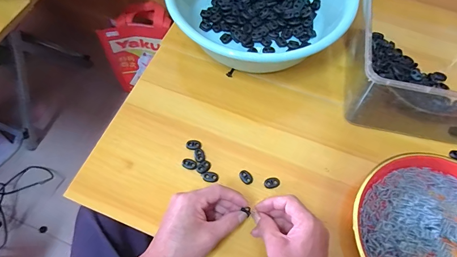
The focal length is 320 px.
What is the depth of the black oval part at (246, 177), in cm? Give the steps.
Endpoints: (240, 171), (251, 183)
Actual size ≈ 2.4 cm
Size in pixels = √((251 - 240)² + (183 - 171)²) = 16 px
Distance = focal length × actual size / size in pixels = 320 × 2.4 / 16 = 48.0 cm
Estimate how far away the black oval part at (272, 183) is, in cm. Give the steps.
Endpoints: (263, 183), (280, 183)
Actual size ≈ 2.4 cm
Size in pixels = 280 - 263 = 17 px
Distance = focal length × actual size / size in pixels = 320 × 2.4 / 17 = 45.2 cm
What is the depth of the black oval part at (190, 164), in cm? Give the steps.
Endpoints: (181, 164), (197, 164)
Actual size ≈ 2.3 cm
Size in pixels = 197 - 181 = 16 px
Distance = focal length × actual size / size in pixels = 320 × 2.3 / 16 = 46.0 cm
